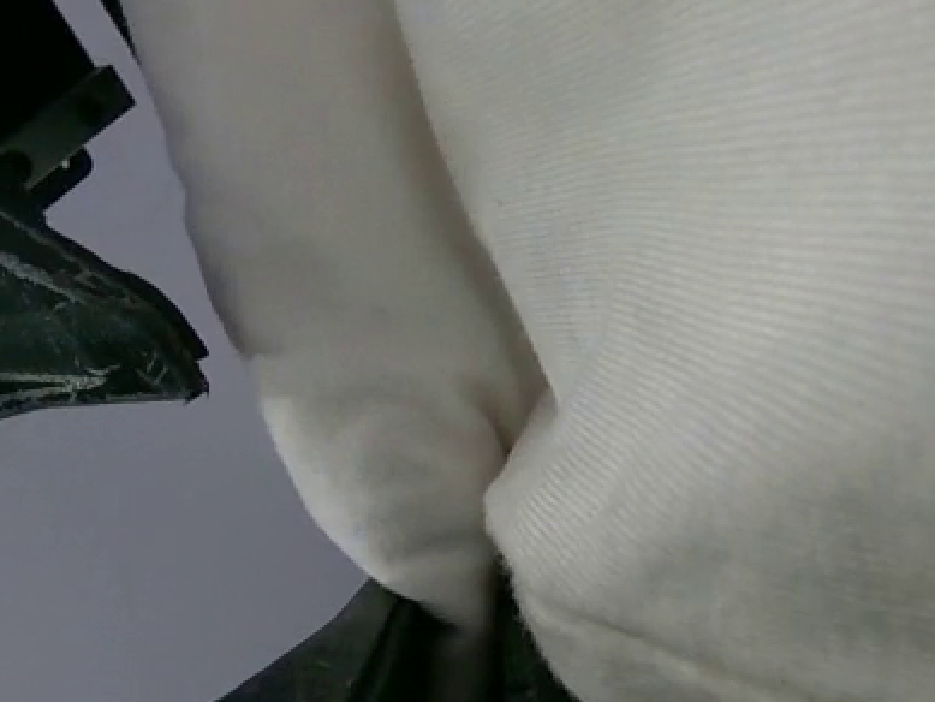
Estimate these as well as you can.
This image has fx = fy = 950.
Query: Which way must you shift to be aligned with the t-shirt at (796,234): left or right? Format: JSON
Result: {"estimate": "right"}
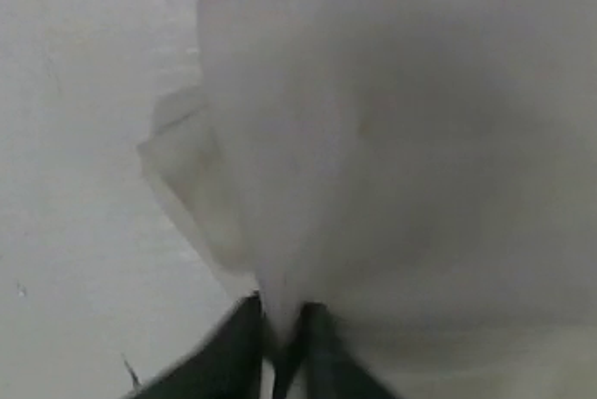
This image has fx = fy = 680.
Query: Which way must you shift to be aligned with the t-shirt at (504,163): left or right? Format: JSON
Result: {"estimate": "right"}
